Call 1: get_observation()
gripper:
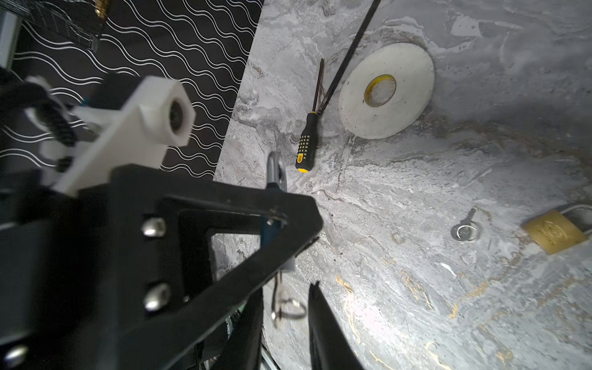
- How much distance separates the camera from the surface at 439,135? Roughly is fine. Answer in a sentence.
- The surface at 439,135 appears at a camera distance of 9 in.
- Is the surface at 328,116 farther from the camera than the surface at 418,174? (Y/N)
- Y
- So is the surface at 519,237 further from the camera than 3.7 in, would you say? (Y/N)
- Y
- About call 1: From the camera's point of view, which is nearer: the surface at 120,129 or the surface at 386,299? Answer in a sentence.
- Between the surface at 120,129 and the surface at 386,299, the one closer to the camera is the surface at 120,129.
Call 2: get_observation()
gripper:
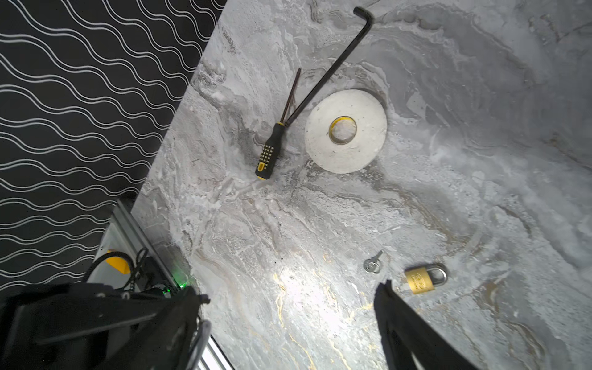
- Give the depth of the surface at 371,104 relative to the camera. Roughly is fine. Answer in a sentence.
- The estimated depth of the surface at 371,104 from the camera is 12 in.
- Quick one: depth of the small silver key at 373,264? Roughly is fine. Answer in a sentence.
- The small silver key at 373,264 is at a depth of 11 in.
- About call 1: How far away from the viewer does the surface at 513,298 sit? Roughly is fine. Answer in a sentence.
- By my estimate, the surface at 513,298 is 7 in from the camera.
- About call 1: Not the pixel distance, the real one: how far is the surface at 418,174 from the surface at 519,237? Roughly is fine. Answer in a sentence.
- The estimated distance from the surface at 519,237 to the surface at 418,174 is 4 in.
